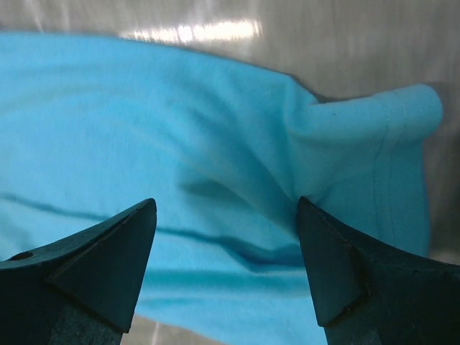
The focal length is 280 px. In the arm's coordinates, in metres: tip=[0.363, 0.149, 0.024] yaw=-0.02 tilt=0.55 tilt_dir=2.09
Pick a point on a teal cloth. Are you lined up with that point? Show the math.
Teal cloth: at (112, 122)
Where the gripper would land: (231, 197)
Offset right in the image ≈ -0.073 m
Offset up in the image ≈ 0.038 m
Image right, in the arm's axes = (cos(yaw), sin(yaw)) = (cos(-0.02), sin(-0.02)) = (1.000, -0.020)
Image up, in the arm's axes = (-sin(yaw), cos(yaw)) = (0.020, 1.000)
Move = offset right × image right + offset up × image up = -0.073 × (1.000, -0.020) + 0.038 × (0.020, 1.000) = (-0.072, 0.039) m
New position = tip + move = (0.363, 0.149) + (-0.072, 0.039) = (0.291, 0.188) m
Length of the move = √((-0.072)² + 0.039²) = 0.082 m
Lined up (within 0.02 m)? 0.082 ≥ 0.02, so no
